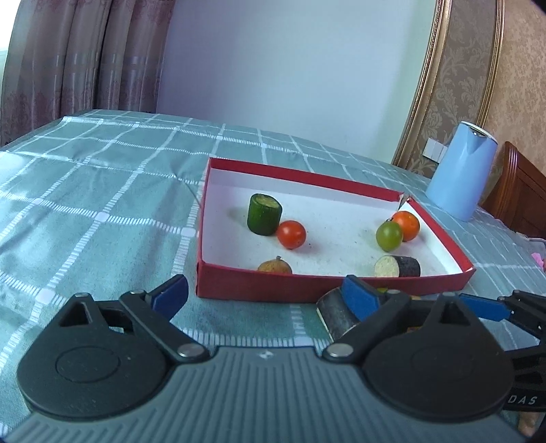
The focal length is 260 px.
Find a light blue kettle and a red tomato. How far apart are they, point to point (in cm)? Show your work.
Light blue kettle: pixel (461, 170), depth ≈ 47.2 cm
Red tomato: pixel (290, 233), depth ≈ 22.9 cm
Difference across the image ≈ 46.3 cm
Depth difference = 47.2 − 22.9 = 24.3 cm
Straight-line distance = √(difference across the image² + depth difference²) = √(46.3² + 24.3²) = 52.3 cm
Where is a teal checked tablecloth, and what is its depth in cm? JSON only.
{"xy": [102, 211], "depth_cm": 21.3}
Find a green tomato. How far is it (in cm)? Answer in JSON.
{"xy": [388, 235], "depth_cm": 26.8}
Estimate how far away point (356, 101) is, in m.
1.029
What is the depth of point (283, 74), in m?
1.030
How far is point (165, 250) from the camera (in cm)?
19.7
